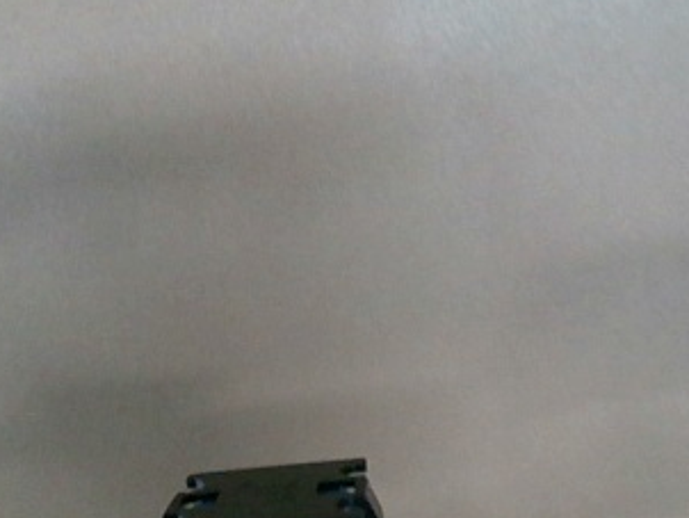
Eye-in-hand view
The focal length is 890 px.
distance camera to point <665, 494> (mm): 266
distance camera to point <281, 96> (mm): 237
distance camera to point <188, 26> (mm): 233
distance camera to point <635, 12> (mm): 230
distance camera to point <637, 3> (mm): 229
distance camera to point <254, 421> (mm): 262
